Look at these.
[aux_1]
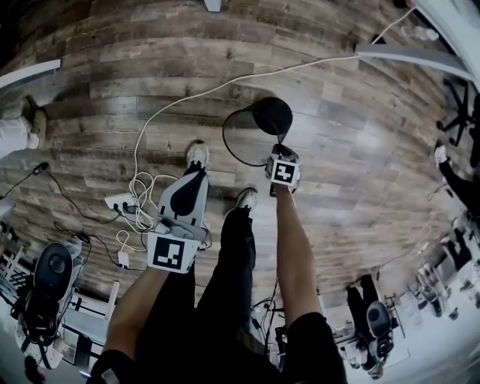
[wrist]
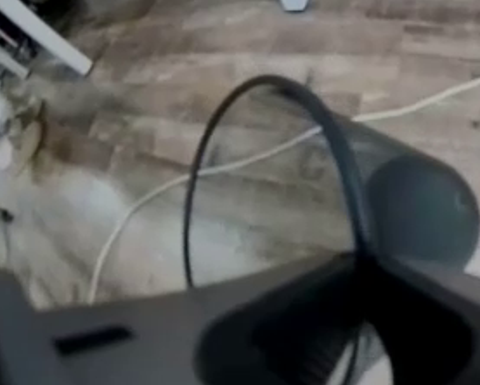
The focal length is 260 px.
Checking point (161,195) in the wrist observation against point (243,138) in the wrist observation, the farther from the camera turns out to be point (161,195) in the wrist observation.
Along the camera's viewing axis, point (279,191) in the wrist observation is 19 in out.
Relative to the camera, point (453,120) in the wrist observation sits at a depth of 13 in.
